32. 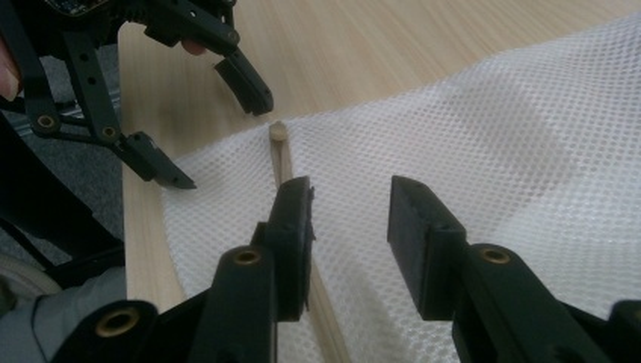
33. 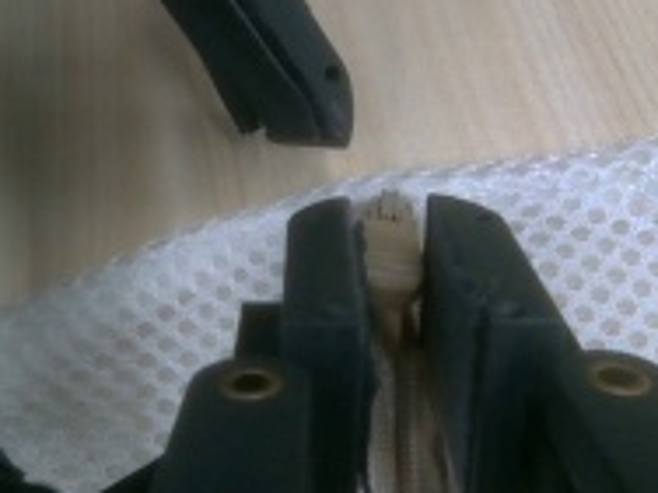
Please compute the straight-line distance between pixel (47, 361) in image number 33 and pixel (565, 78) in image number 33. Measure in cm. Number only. 10.2
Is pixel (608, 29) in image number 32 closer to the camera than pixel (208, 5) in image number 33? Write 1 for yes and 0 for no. 0
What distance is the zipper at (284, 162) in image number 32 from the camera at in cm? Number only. 19.6
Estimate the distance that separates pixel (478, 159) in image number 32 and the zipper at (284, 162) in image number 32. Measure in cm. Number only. 11.2
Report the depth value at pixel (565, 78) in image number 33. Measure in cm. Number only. 13.5
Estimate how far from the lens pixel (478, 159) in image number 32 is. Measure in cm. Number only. 18.6
